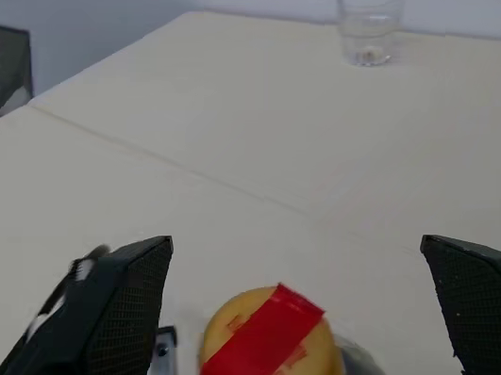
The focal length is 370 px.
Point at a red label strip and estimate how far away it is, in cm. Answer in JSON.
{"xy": [255, 363], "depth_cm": 8.7}
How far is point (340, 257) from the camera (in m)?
0.29
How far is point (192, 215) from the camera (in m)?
0.35
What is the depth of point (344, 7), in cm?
48.9
